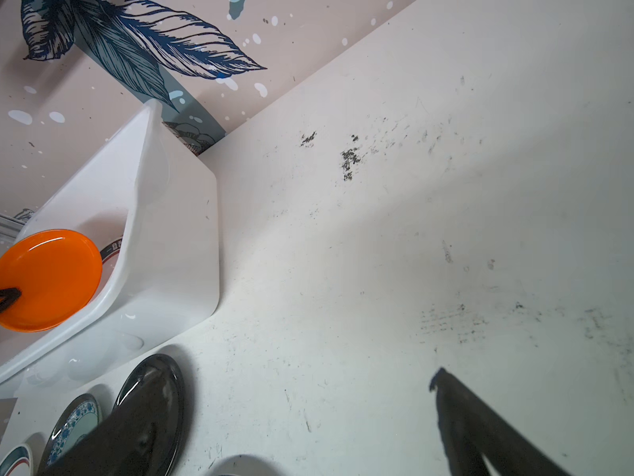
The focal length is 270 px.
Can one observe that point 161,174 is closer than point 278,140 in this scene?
Yes

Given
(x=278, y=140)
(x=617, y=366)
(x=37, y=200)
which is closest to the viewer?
(x=617, y=366)

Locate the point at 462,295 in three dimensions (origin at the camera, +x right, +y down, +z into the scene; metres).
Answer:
(0.118, 0.044, 0.226)

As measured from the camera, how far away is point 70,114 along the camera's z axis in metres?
0.479

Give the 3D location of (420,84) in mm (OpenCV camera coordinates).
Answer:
(126, -177, 333)

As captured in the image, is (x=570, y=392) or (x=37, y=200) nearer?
(x=570, y=392)

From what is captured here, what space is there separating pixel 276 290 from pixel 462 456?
25.3cm

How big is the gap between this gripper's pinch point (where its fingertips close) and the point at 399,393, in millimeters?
160

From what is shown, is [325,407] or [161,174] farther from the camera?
[161,174]

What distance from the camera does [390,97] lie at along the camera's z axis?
350mm

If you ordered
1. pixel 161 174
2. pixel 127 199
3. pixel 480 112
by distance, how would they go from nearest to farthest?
pixel 480 112, pixel 161 174, pixel 127 199

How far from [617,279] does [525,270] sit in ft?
0.155

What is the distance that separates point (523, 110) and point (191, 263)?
0.383 metres

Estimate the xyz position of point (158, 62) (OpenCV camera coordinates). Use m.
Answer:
(-0.271, -0.278, 0.434)

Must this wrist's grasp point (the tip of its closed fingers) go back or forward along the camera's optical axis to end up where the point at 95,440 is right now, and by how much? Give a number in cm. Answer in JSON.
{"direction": "back", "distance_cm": 3.3}

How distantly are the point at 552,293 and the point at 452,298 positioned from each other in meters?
0.064

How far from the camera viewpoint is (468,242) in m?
0.239

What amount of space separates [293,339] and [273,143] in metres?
0.297

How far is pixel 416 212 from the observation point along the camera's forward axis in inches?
10.72

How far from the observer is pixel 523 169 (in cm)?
24.0

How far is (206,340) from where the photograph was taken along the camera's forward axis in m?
0.344

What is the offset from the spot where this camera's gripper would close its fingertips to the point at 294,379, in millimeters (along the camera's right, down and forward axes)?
(-17, 83, 172)

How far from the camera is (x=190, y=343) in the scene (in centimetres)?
35.5

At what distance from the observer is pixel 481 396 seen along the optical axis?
0.197 metres

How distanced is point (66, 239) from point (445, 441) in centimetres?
57.1

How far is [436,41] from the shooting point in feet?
1.142

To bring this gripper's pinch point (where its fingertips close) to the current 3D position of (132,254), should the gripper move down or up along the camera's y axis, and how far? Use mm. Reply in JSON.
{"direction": "up", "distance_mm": 34}
